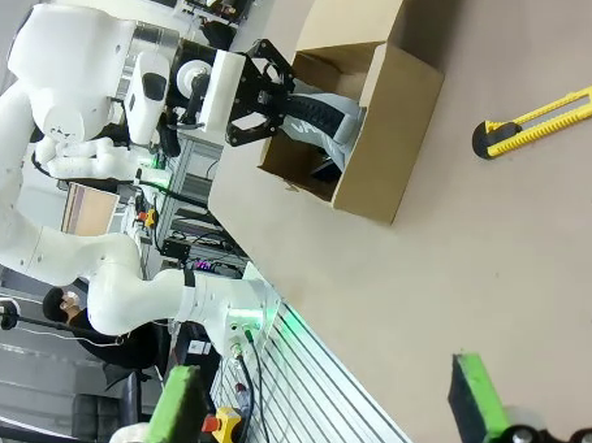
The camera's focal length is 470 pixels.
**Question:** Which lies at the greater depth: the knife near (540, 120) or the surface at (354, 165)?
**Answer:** The surface at (354, 165)

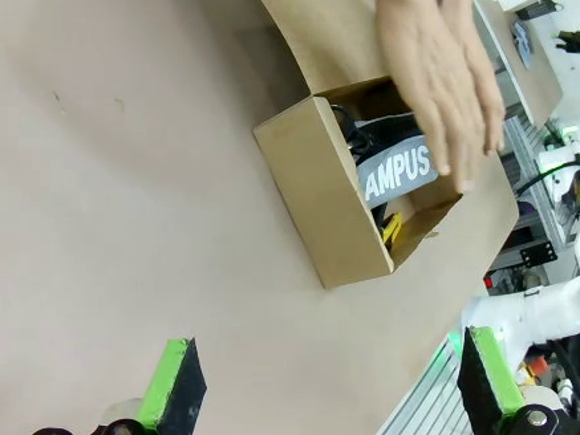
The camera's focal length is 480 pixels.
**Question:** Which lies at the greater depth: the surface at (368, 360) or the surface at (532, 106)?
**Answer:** The surface at (532, 106)

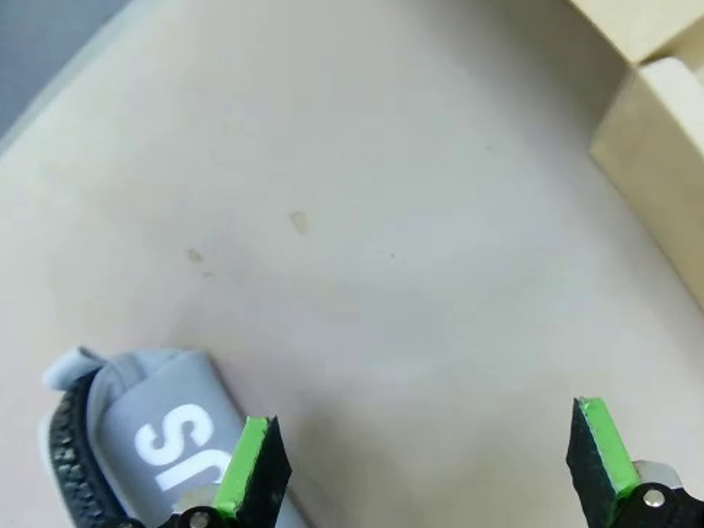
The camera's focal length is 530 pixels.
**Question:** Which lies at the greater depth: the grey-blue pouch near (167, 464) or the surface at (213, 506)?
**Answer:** The grey-blue pouch near (167, 464)

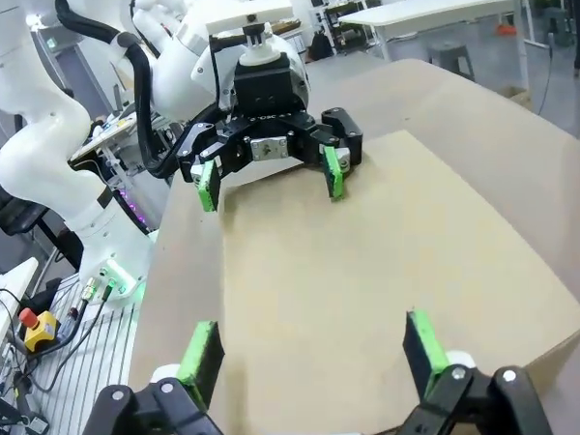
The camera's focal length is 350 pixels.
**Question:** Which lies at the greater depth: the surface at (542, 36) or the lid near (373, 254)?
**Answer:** The surface at (542, 36)

